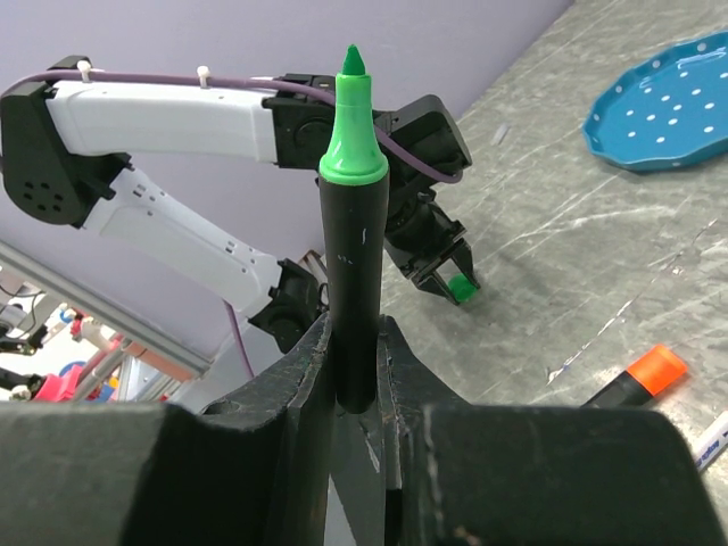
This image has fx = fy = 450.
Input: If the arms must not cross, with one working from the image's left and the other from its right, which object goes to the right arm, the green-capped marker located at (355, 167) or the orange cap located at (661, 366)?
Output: the orange cap
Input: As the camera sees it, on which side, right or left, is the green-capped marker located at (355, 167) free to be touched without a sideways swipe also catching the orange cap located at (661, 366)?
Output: left
